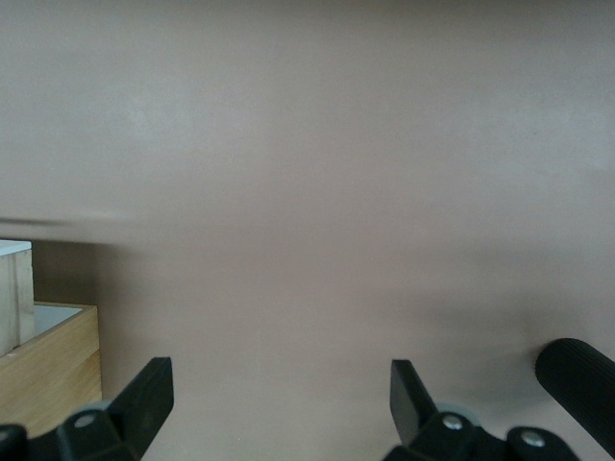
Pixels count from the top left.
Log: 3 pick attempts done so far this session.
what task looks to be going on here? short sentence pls It's not clear from this frame, since the gripper is just open over a mostly bare surface.
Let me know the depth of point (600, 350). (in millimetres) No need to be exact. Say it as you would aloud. five hundred seventy-one millimetres
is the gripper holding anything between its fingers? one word No
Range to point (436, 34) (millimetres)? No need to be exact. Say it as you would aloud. five hundred one millimetres
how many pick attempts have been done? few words 3 pick attempts
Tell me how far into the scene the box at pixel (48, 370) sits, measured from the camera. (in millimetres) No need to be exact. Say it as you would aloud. four hundred ninety-eight millimetres
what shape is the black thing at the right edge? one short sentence It's a cylinder with a rounded end.
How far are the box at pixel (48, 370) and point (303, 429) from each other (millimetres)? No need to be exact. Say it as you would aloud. three hundred ninety-two millimetres
